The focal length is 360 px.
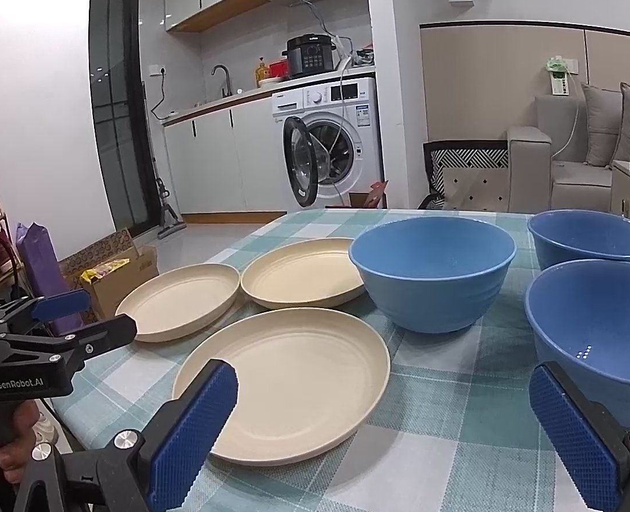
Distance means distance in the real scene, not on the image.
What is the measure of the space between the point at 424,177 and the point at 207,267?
1809mm

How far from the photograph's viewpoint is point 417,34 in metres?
1.792

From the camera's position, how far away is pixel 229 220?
2611 mm

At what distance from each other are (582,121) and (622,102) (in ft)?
1.214

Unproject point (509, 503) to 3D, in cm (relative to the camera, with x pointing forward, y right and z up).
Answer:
(15.5, 11.3, -15.7)

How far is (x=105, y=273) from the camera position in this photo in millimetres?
1185

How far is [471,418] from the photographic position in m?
0.231

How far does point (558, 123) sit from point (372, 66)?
1.088 m

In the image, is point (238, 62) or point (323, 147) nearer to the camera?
point (323, 147)

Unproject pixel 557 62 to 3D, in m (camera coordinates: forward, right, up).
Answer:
(1.447, 1.316, 1.151)

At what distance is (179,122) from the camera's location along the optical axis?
8.172ft

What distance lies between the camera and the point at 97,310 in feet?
3.966

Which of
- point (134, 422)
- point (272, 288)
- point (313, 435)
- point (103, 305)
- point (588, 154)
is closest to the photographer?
point (313, 435)

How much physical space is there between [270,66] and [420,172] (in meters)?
1.384

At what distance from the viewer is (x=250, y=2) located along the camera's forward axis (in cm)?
216.8

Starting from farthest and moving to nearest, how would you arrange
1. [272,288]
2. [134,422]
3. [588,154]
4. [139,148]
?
[139,148] > [588,154] > [272,288] > [134,422]

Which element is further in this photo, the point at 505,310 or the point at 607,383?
the point at 505,310

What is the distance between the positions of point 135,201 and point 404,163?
2044mm

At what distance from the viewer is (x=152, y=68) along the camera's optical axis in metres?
2.369

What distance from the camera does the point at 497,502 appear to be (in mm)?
159

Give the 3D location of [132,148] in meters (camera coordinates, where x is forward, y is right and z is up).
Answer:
(2.415, -1.462, 0.826)

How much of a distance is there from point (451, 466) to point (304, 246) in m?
0.420

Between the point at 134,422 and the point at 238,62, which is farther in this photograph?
the point at 238,62
